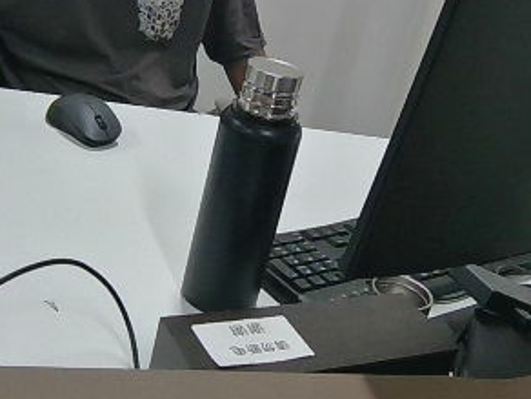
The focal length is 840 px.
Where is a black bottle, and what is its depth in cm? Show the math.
Position in the image: (259, 133)
Endpoints: (208, 177), (284, 196)
Apparent size = √((284 - 208)² + (196 - 177)²) = 78 px
Real size ≈ 6.6 cm
Depth = focal length · real size / apparent size = 840 · 6.6 / 78 = 71.1 cm
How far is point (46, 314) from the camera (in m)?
0.690
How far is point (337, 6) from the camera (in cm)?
249.8
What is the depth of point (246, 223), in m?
0.707
